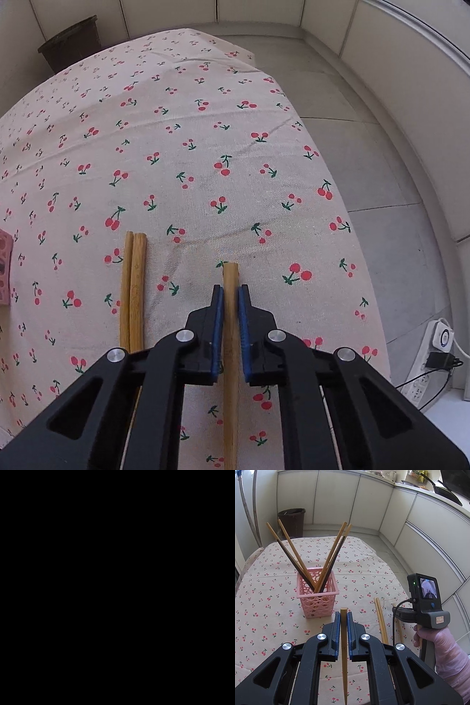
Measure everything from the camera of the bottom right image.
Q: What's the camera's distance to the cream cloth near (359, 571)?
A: 403 millimeters
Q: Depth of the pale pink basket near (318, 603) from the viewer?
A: 213 millimeters
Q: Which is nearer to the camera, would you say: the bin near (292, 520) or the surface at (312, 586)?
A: the surface at (312, 586)
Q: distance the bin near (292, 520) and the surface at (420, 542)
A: 1047 millimeters
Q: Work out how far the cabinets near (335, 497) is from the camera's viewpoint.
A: 834 millimeters
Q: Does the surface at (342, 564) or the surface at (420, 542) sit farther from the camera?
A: the surface at (420, 542)
